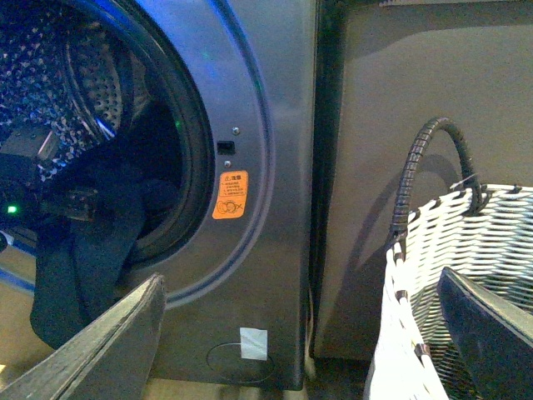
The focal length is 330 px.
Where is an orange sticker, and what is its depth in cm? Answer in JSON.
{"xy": [231, 195], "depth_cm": 37.2}
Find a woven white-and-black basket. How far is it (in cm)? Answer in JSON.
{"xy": [452, 242], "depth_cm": 35.8}
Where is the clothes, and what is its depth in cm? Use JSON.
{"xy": [79, 266], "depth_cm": 44.3}
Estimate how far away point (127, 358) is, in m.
0.081
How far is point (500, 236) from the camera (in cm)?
36.4
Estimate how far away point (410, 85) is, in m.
0.311
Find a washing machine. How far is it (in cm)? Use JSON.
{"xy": [266, 167], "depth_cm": 35.1}
